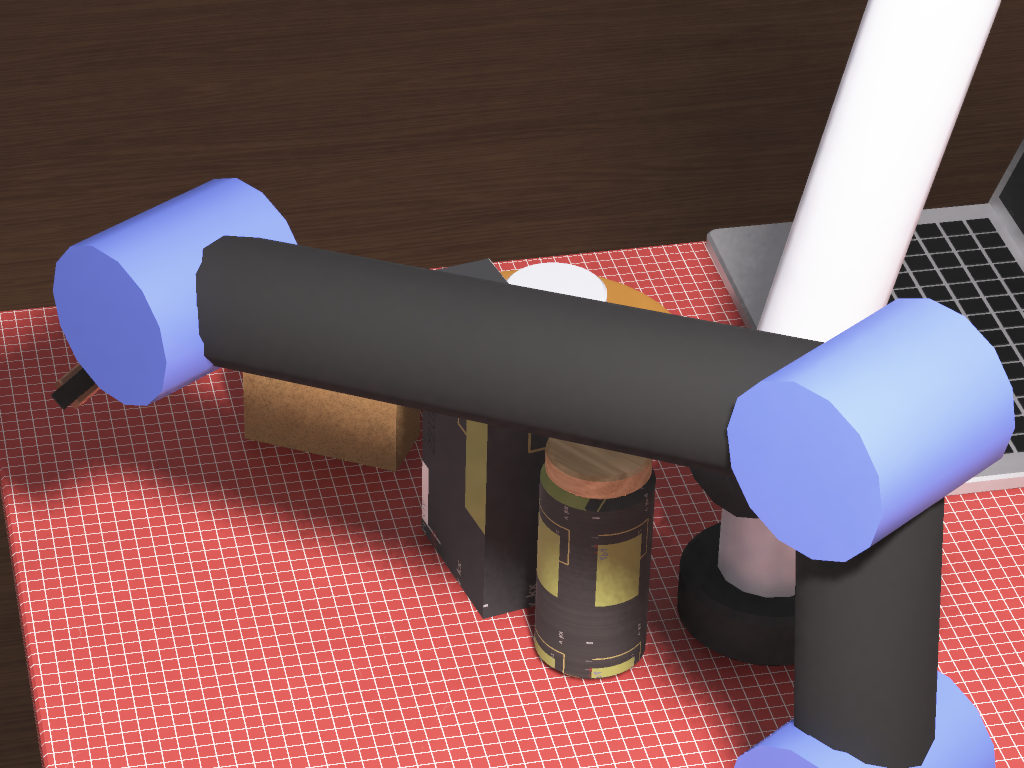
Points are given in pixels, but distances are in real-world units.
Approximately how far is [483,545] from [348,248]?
81.23 inches

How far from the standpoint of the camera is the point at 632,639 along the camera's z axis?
1.729 metres

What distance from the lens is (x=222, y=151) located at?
3.976m

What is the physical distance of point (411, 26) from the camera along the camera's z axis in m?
4.264

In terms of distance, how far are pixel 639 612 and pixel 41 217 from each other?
7.325 feet

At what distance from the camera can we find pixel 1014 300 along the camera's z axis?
205.0 cm

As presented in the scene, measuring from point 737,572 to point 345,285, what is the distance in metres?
0.366

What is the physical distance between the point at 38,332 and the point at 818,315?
0.607 meters

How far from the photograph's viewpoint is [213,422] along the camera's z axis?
76.18 inches

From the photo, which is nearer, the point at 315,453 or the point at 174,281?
the point at 174,281

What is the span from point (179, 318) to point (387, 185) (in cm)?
241.0

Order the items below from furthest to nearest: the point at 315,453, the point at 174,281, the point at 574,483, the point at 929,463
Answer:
the point at 315,453 → the point at 574,483 → the point at 174,281 → the point at 929,463

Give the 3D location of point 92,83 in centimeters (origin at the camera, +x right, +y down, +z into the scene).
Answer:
(-55.1, -39.5, 411.3)

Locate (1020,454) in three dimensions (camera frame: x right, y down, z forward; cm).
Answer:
(31.0, 4.3, 190.7)

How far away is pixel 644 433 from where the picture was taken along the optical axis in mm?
1404

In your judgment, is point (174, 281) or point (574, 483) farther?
point (574, 483)

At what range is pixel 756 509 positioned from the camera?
1379 mm

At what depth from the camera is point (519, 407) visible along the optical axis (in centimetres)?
143.7

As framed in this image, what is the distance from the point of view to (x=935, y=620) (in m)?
1.411

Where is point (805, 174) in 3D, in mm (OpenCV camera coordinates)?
(372, -265, 3963)

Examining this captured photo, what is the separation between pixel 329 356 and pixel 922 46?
0.319 meters

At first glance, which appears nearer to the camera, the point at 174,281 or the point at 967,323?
the point at 967,323

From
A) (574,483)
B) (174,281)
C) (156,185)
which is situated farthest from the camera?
(156,185)
